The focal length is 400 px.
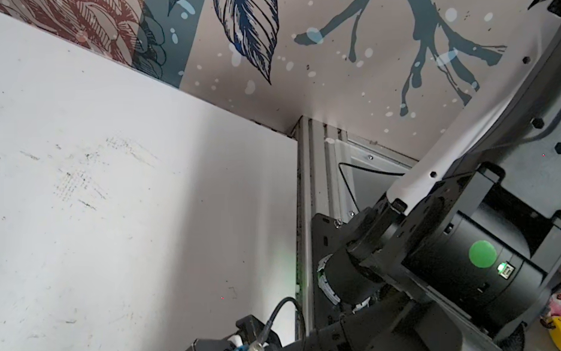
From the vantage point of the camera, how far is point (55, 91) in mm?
501

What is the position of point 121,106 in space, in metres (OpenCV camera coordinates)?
(-0.222, -0.088, 0.539)

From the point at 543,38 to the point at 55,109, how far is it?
505 millimetres

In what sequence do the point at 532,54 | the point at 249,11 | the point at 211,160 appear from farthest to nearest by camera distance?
the point at 249,11 > the point at 211,160 > the point at 532,54

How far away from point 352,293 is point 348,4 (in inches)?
14.54

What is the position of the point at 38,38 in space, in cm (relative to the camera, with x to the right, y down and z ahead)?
(-34.8, -18.4, 54.8)

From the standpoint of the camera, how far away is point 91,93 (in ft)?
1.736

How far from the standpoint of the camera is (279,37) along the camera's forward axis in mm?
630

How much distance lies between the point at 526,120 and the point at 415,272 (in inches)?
4.31

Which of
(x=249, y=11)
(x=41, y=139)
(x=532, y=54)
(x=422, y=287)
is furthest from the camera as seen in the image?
(x=249, y=11)

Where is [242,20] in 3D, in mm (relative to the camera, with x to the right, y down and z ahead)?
(-61, -213, 612)

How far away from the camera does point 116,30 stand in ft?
2.048

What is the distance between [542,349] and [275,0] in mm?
595

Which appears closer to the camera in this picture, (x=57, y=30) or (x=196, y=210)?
(x=196, y=210)

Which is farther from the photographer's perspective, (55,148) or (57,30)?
(57,30)

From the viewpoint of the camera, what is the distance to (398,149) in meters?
0.786

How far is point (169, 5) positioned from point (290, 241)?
36.8cm

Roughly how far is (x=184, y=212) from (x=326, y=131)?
0.340m

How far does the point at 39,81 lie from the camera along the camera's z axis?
498mm

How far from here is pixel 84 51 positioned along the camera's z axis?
57.4cm

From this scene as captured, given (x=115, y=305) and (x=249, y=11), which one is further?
(x=249, y=11)

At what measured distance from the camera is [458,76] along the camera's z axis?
680 mm

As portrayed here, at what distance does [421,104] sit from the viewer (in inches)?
28.15
